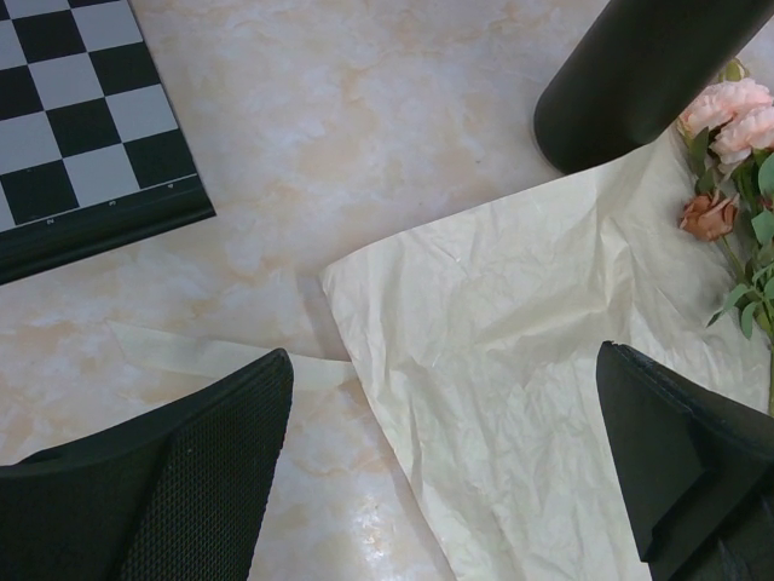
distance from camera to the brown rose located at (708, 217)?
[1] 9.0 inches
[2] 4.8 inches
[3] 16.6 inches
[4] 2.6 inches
[3]
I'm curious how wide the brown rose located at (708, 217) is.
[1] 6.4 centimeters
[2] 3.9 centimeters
[2]
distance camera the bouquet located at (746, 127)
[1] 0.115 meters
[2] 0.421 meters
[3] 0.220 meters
[2]
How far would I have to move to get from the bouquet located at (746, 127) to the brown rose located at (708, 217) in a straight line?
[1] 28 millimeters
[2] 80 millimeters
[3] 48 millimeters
[2]
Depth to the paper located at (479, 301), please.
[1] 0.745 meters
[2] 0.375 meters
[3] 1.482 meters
[2]
